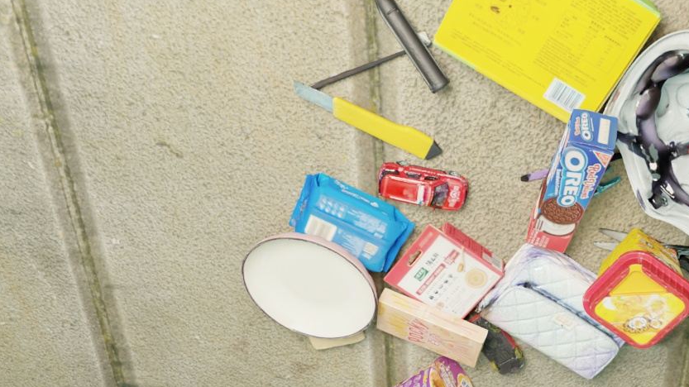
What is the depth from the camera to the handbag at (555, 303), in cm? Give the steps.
Edge pixels: (504, 268), (625, 343)
Real size parallel to the image plane ≈ 19.7 cm
Size in the image = √((625 - 504)² + (343 - 268)²) = 142 px
Focal length ≈ 760 px
Distance from the camera = focal length × real size / size in the image = 760 × 19.7 / 142 = 105.4 cm
